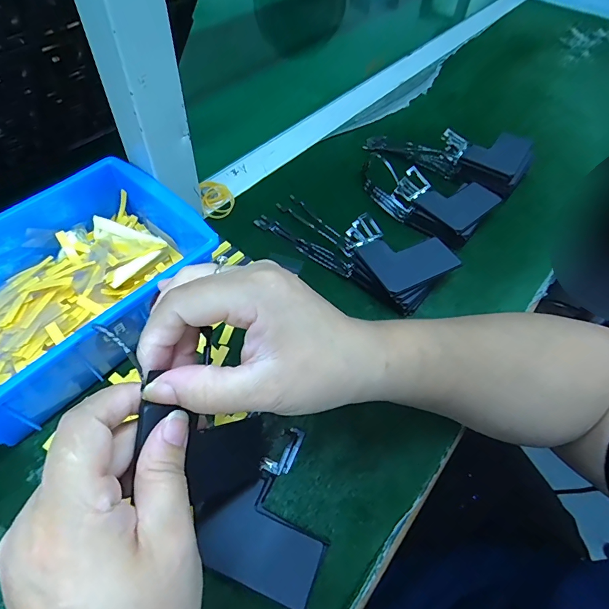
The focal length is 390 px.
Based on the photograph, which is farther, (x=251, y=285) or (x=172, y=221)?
(x=172, y=221)

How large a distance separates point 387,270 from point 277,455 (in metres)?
0.169

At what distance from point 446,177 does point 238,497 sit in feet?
1.301

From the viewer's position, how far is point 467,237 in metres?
0.379

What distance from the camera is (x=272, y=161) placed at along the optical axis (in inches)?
17.49

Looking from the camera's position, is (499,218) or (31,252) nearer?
(31,252)

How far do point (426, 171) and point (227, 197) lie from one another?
23.7 cm

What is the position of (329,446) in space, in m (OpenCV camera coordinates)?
(0.017, 0.099, 0.271)

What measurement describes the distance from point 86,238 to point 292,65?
1701 millimetres

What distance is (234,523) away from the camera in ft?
0.759

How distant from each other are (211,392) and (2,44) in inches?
10.90

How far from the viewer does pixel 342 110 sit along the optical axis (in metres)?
0.514

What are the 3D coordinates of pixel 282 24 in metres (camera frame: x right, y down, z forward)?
(-0.086, -1.099, 1.530)

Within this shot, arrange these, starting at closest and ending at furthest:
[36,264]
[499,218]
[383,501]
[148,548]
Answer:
1. [148,548]
2. [383,501]
3. [36,264]
4. [499,218]

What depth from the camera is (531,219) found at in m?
0.434

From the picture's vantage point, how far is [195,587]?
146mm

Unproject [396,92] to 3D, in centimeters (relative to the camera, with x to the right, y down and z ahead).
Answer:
(13.0, -29.9, 55.0)

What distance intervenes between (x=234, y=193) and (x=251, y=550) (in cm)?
32.2

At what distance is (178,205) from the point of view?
301 mm

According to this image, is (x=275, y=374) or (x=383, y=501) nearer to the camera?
(x=275, y=374)

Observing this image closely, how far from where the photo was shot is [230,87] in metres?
1.891

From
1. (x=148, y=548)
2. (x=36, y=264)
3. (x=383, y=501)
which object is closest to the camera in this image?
(x=148, y=548)

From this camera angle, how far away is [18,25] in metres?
0.254
